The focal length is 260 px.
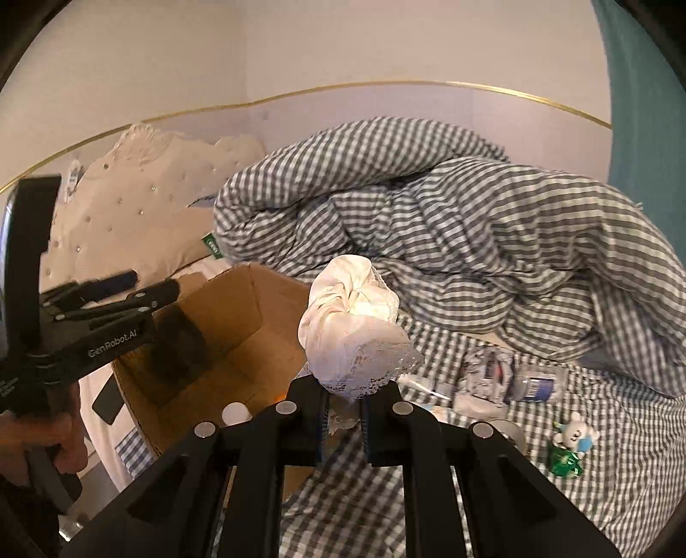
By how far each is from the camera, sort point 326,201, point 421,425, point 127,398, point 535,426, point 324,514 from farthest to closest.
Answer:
point 326,201
point 535,426
point 324,514
point 127,398
point 421,425

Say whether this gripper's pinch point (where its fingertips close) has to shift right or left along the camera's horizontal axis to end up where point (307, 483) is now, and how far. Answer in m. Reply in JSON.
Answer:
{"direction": "left", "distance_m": 0.045}

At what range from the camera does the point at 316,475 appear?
0.900 ft

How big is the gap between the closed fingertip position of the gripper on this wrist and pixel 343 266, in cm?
4.9

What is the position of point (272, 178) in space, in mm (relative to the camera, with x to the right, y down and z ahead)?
(-128, -201, 445)

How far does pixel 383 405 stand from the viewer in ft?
0.280

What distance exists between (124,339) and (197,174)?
1382 mm

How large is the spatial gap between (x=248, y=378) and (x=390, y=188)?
466 millimetres

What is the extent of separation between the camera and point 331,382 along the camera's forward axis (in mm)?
92

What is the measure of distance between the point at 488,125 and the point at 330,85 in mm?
835

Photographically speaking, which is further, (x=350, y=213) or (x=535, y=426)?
(x=350, y=213)

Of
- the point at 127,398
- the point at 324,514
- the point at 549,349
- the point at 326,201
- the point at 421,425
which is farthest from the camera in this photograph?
the point at 326,201

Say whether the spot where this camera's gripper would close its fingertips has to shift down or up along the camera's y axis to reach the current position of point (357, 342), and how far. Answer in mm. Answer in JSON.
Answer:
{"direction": "up", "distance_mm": 18}

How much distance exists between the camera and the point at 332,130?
44.7 centimetres

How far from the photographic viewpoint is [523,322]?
16.04 inches

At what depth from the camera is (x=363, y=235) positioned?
0.552 m

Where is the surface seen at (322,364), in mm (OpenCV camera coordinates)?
(-8, 28, 96)

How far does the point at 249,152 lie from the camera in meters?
1.423

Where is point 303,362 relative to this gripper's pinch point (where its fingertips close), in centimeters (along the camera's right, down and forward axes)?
(-6.9, 9.0, 31.1)

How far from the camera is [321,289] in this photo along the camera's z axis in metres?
0.130

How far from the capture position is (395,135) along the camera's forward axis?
0.434 meters

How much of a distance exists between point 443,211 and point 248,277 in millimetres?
360

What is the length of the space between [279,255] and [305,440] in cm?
52.2

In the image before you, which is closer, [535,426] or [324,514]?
[324,514]

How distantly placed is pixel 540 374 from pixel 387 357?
0.379 metres

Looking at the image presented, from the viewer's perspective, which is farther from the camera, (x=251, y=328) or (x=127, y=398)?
(x=251, y=328)

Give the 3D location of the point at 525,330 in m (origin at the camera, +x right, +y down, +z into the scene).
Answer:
(0.342, 0.079, 0.406)
